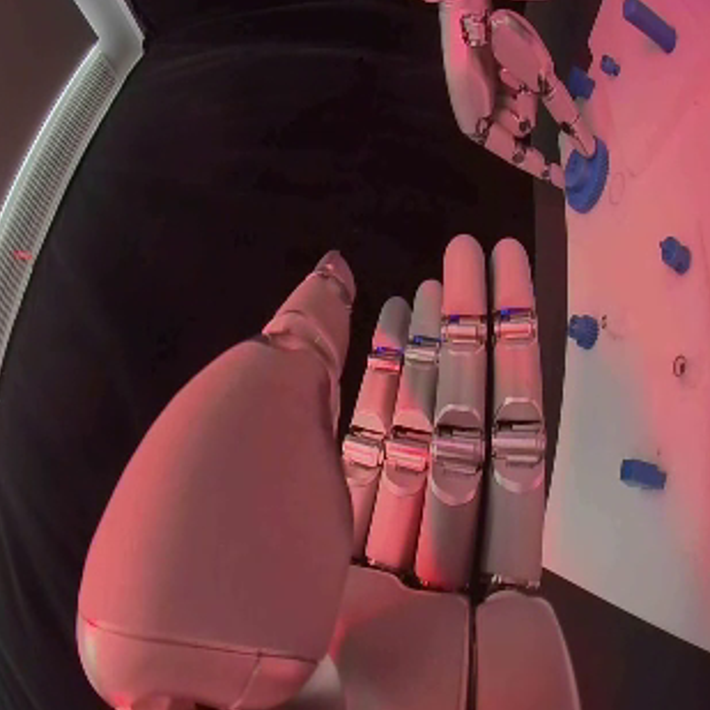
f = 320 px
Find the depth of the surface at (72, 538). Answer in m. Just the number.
0.555

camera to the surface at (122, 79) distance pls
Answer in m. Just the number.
1.007

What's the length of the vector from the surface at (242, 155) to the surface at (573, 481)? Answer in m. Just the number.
0.895

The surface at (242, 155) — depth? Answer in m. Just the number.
0.761

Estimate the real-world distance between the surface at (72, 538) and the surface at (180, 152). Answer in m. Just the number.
0.983

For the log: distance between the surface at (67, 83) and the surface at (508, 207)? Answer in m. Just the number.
1.715

